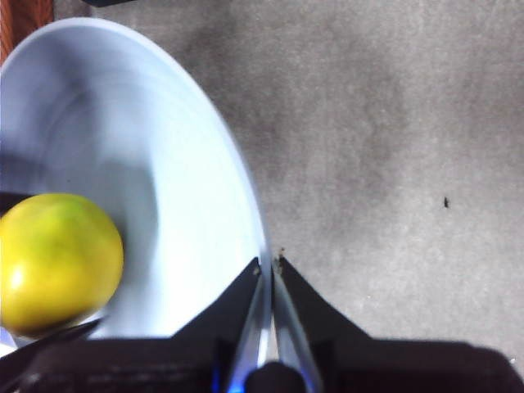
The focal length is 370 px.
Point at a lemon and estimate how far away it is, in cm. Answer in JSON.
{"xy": [52, 258], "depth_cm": 15.4}
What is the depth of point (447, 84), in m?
0.193
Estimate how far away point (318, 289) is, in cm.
23.1
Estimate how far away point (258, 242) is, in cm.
12.0
